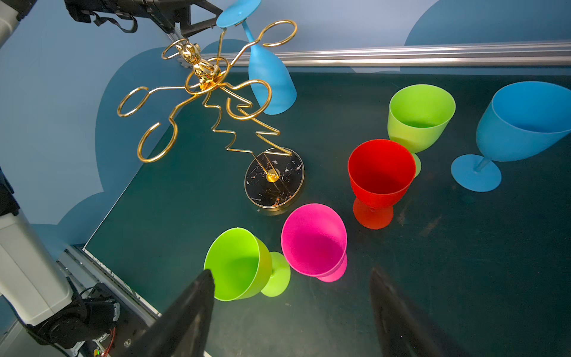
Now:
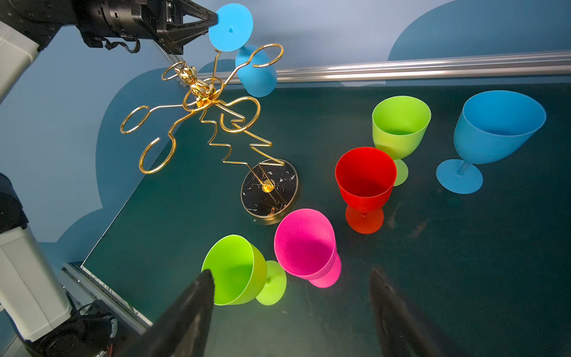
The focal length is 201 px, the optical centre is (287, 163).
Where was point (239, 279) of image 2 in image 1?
[244, 273]
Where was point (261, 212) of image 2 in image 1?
[265, 202]
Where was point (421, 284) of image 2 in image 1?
[430, 283]
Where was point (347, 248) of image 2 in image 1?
[354, 243]
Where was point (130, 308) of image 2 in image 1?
[133, 292]
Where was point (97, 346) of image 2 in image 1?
[100, 328]
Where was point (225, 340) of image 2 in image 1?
[228, 329]
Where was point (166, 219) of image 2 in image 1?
[168, 205]
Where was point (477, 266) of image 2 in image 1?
[491, 267]
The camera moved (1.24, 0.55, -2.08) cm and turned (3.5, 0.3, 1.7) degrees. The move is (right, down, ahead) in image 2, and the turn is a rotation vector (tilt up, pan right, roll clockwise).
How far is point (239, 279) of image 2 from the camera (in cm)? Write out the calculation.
In image 1: (244, 273)
Lens distortion: small, but non-square pixels can throw off triangulation
Depth: about 34.9 cm
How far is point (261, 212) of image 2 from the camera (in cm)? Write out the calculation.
In image 1: (265, 202)
Lens distortion: small
With the camera's turn undone = (265, 202) rotated by (-3.5, -0.3, -1.7) degrees = (265, 216)
Shift in x = 265 - 261 = 4 px, too small to triangulate
Depth: about 48.0 cm
